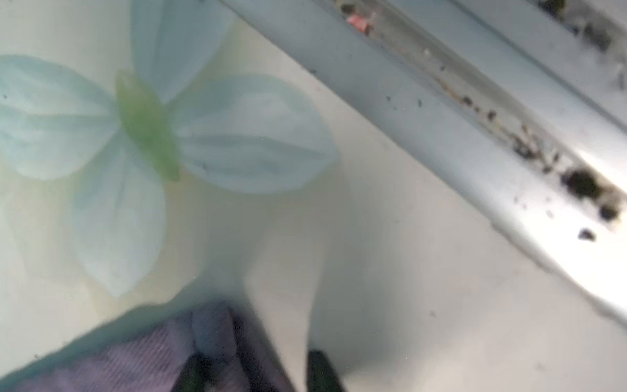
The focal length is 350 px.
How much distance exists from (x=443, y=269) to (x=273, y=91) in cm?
5.9

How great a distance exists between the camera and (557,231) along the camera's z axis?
3.83 inches

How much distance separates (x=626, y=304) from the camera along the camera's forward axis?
9.9 centimetres

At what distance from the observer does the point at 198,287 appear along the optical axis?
0.10 m

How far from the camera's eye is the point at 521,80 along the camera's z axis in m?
0.10

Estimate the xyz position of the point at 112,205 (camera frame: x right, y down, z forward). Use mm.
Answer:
(-62, 3, 102)

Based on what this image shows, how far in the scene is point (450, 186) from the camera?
93mm

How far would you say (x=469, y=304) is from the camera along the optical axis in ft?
0.32

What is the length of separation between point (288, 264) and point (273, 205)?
0.051 feet

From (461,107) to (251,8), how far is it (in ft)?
0.19

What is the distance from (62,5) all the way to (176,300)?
9.0 cm

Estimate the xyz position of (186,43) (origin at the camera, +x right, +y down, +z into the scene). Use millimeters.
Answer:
(-35, -39, 90)

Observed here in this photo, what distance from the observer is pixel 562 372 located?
99mm

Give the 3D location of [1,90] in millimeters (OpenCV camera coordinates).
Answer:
(-101, -32, 97)

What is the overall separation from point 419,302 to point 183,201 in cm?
6.8

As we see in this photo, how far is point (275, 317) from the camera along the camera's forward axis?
4.08 inches

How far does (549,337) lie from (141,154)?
0.11 metres

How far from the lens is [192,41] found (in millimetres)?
90
